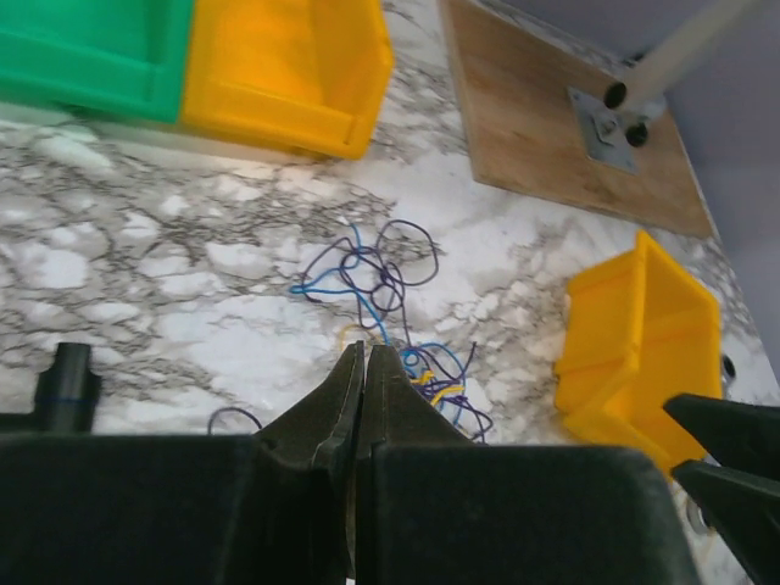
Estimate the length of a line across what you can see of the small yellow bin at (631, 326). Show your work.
True size: about 13.8 cm
Opposite edges: (566, 339), (720, 363)
Size in pixels = sqrt((720 - 566)^2 + (363 - 339)^2) = 156 px
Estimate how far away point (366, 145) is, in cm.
32.7
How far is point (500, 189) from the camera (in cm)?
45.2
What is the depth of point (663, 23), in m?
0.68
